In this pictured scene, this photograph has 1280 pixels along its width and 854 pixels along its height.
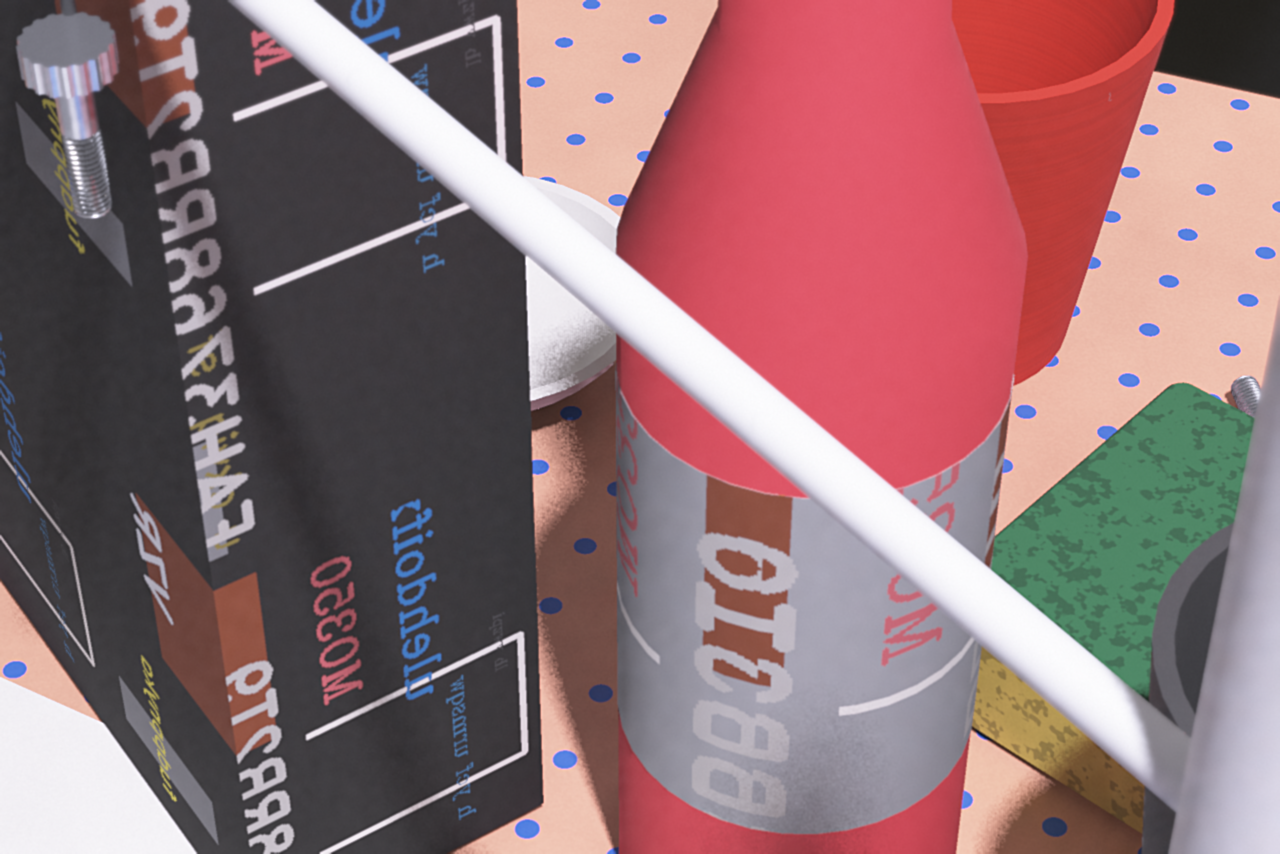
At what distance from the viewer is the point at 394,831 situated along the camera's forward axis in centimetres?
49.3

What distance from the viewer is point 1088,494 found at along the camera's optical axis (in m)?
0.527

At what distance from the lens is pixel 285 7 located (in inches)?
12.37

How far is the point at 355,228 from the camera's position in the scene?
1.328 ft

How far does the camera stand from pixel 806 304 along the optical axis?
1.279 feet

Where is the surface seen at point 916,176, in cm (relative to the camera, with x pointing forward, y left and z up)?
(38.6, -3.7, 3.4)

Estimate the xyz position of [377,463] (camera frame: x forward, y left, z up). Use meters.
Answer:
(0.436, 0.040, -0.006)

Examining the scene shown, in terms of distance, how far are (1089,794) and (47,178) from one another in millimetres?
218

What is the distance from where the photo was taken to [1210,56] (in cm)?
198.1

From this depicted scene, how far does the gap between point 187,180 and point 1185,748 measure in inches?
6.80

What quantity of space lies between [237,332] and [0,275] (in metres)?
0.079

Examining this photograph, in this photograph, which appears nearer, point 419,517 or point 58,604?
point 419,517

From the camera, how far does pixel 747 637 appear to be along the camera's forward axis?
0.431 metres

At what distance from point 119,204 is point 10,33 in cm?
3.4

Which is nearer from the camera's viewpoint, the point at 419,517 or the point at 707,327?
the point at 707,327

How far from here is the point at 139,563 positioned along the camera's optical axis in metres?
0.462

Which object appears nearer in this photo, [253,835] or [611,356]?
[253,835]
